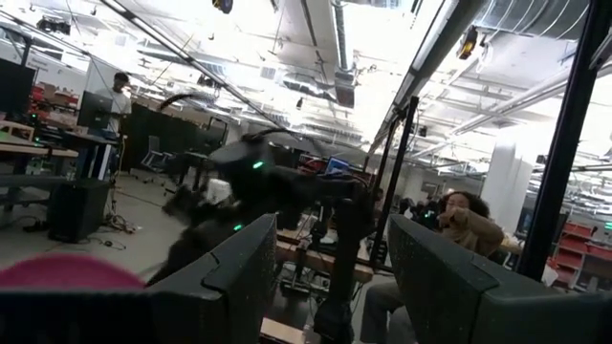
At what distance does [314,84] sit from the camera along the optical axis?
5739 millimetres

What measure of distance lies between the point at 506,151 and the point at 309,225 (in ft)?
12.417

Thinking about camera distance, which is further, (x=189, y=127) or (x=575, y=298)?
(x=189, y=127)

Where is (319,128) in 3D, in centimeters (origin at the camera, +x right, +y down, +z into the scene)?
(22.6, -87.4, 585.9)

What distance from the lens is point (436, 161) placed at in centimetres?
555.1

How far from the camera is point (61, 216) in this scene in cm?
313.1

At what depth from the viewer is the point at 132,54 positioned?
542.2cm

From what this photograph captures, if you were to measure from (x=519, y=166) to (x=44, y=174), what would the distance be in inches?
239.94

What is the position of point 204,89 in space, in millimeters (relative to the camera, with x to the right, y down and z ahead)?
(-1966, -1621, 5852)

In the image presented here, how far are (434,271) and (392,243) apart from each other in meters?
0.024

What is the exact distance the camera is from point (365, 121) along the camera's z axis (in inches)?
225.49

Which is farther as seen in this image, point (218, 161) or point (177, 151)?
point (177, 151)

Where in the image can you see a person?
(458, 229)

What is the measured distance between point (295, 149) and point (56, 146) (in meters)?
3.552

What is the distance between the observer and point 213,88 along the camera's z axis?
5865 mm

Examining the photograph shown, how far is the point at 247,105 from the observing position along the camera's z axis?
19.486ft

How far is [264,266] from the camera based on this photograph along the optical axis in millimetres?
83

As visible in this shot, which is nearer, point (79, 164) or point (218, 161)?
point (218, 161)
